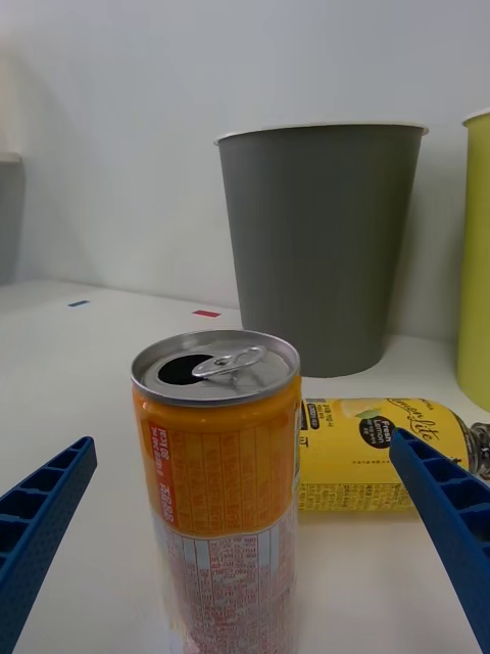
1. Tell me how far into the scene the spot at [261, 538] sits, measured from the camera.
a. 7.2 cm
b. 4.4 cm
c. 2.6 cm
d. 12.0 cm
d.
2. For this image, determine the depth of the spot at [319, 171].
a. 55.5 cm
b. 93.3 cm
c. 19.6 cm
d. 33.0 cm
d.
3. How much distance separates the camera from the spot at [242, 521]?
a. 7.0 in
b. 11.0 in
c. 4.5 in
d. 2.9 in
c.
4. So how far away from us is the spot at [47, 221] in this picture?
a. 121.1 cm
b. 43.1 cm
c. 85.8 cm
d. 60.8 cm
c.
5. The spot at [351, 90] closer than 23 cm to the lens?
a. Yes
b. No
b.
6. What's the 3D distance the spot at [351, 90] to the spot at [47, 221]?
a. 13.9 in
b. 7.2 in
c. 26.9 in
c.
